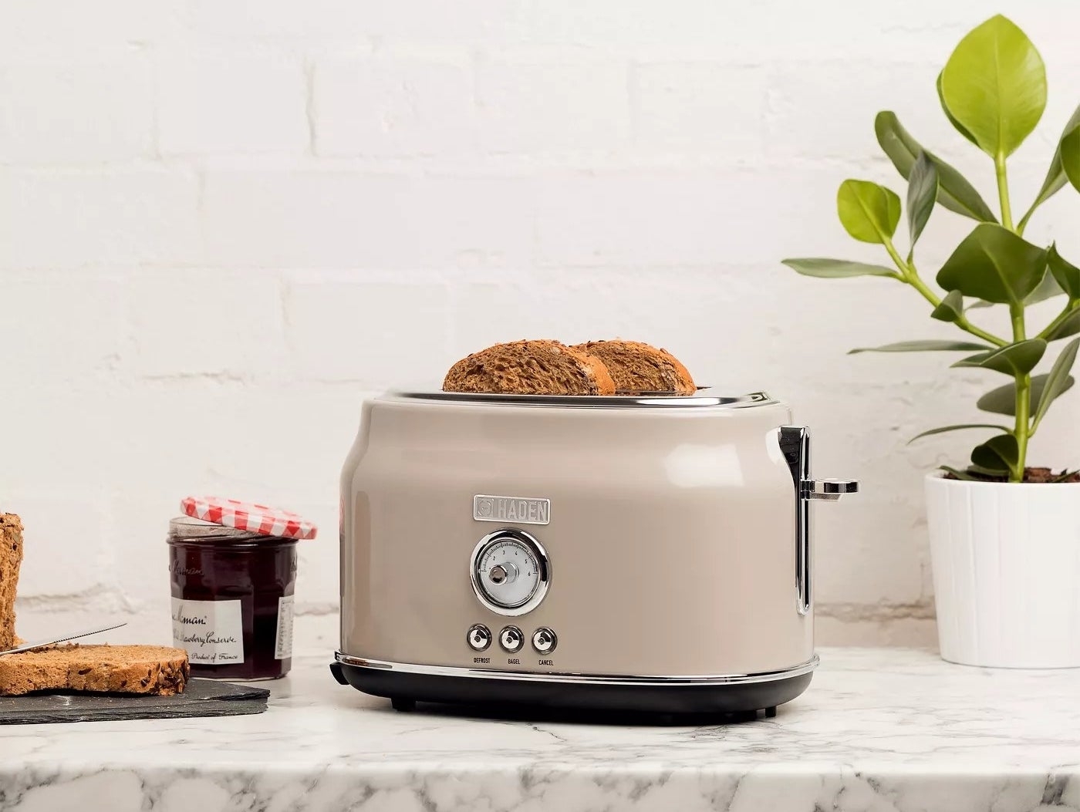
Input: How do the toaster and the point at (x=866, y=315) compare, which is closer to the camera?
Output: the toaster
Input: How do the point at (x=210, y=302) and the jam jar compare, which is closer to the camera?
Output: the jam jar
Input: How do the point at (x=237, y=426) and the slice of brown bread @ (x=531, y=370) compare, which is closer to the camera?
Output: the slice of brown bread @ (x=531, y=370)
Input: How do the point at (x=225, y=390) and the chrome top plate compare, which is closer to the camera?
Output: the chrome top plate
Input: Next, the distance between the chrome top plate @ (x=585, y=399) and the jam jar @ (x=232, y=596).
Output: 0.28 m
